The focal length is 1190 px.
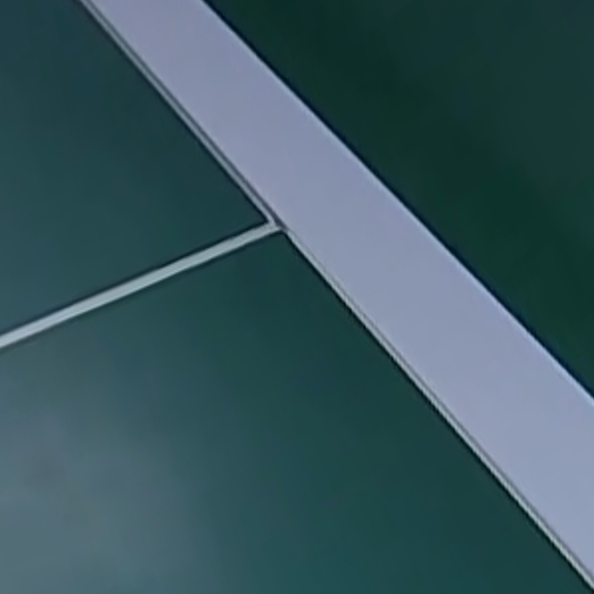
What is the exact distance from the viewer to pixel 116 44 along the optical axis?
561mm

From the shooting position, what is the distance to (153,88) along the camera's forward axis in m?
0.59

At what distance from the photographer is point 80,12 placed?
1.756 ft

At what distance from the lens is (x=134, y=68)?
577 mm

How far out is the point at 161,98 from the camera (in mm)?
602
